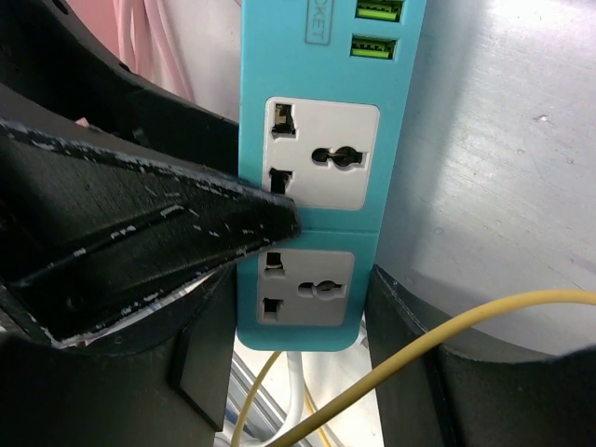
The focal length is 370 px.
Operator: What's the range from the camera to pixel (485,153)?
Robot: 0.115 meters
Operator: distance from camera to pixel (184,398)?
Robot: 0.080 meters
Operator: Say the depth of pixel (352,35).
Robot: 0.100 meters
